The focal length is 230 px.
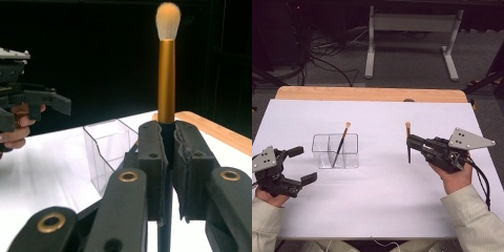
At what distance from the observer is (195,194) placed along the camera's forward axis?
7.3cm

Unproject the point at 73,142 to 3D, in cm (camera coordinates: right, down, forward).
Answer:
(-11.8, 3.7, 53.6)

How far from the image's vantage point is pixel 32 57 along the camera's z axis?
1.126m

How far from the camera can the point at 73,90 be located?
126.2 centimetres

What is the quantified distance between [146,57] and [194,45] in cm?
37.2

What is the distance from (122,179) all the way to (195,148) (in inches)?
1.07

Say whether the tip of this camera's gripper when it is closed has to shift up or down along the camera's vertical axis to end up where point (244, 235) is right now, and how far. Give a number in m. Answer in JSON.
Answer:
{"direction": "down", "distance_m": 0.017}

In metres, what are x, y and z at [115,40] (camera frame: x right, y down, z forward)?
(-0.052, -0.469, 1.258)

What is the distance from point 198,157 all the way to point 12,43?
47.32 inches

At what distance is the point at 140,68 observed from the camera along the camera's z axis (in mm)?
1374

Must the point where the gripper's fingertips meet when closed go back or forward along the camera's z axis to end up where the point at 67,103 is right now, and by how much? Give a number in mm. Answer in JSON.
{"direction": "forward", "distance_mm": 256}

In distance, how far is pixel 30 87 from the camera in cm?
39.2

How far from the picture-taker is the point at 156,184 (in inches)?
2.82

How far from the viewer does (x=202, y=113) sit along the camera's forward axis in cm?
159.3

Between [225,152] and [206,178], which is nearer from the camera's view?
[206,178]

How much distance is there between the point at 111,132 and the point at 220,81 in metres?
1.372

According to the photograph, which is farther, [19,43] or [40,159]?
[19,43]

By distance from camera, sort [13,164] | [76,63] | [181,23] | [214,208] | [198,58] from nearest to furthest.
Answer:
[214,208]
[13,164]
[76,63]
[181,23]
[198,58]

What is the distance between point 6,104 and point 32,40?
2.854 ft

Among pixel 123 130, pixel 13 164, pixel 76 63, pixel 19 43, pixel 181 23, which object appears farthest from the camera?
pixel 181 23

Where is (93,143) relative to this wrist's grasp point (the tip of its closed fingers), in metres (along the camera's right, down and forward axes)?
(-0.062, 0.017, 0.209)

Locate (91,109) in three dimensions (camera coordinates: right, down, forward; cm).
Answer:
(-19.3, -9.4, 133.9)

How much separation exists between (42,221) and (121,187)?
0.020 meters

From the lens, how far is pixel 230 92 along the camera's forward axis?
1585 mm

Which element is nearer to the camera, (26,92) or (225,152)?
(26,92)

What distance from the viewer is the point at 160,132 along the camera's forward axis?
87 mm

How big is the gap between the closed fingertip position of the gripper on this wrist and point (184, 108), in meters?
1.571
